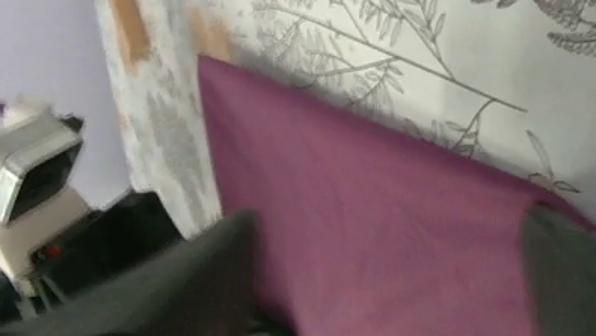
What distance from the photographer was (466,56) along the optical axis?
0.16m

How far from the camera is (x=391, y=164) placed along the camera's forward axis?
0.20m

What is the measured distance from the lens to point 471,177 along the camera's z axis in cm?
16.2

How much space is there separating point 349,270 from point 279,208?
54mm

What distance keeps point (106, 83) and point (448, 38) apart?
0.71 meters

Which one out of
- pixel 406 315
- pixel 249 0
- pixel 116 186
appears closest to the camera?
pixel 406 315

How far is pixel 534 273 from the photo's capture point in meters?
0.14

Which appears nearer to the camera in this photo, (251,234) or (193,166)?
(251,234)

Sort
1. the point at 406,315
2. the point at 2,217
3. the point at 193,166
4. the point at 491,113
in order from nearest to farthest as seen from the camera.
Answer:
the point at 491,113 → the point at 406,315 → the point at 2,217 → the point at 193,166

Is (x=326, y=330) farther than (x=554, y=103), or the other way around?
(x=326, y=330)

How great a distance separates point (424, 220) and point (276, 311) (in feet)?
0.58

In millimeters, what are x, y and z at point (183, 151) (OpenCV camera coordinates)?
(-88, -14, 533)

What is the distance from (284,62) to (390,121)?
0.297 ft

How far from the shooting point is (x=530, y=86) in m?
0.14

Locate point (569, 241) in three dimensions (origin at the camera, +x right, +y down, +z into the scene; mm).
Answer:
(49, 13, 112)

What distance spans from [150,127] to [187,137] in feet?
0.55

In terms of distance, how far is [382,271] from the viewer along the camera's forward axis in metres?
0.23

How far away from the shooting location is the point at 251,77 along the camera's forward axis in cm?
27.9

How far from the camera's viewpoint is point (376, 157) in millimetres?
206

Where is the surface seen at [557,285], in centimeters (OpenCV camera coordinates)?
(4.9, 2.2, 11.7)

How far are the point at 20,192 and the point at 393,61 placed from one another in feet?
0.68

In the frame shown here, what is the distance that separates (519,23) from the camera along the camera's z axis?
0.14 metres

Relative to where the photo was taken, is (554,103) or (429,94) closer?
(554,103)
